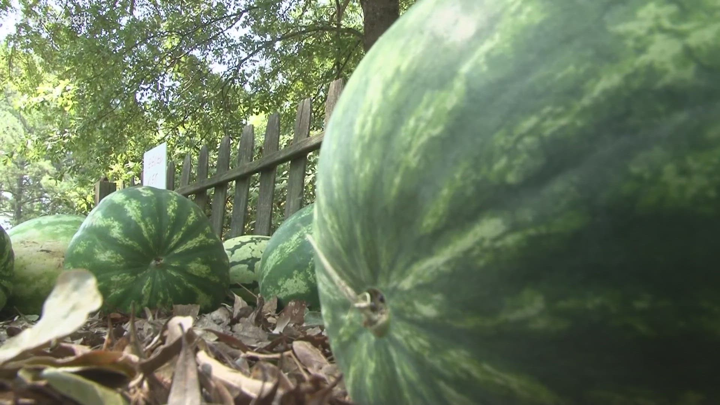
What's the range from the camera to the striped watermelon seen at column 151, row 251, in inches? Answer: 72.1
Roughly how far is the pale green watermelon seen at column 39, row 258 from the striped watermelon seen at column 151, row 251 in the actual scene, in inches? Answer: 14.7
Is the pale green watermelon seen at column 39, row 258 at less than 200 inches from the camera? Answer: yes
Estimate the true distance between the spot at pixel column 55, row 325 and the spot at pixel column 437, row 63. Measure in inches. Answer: 21.3
